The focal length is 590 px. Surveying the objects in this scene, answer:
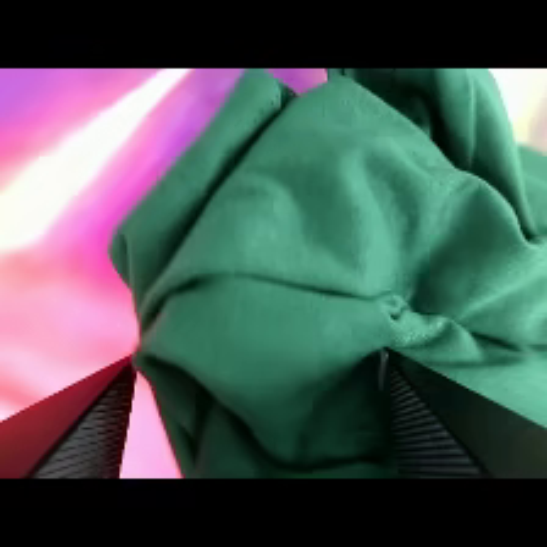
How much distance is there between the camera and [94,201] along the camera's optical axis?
0.162 m

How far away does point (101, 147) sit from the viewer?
6.38 inches

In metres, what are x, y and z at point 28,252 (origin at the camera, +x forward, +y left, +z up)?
(0.155, 0.060, 0.008)

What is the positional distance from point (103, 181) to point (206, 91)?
0.042 meters

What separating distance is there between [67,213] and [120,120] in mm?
30

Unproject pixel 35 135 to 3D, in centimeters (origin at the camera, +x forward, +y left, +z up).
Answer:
(15.5, 5.8, 3.9)

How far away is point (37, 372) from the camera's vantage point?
0.514 ft

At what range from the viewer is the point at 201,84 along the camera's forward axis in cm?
17.4

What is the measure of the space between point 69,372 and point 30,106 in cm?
7.2

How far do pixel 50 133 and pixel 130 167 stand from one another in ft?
0.075

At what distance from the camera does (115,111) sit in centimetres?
16.3

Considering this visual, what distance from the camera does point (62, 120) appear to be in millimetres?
157

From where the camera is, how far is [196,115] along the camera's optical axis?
0.173 meters

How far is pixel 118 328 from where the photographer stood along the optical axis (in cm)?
16.6

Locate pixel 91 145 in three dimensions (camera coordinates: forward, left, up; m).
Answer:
(0.161, 0.045, 0.038)

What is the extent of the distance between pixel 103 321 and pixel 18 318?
0.073 ft

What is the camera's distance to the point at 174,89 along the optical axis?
170mm
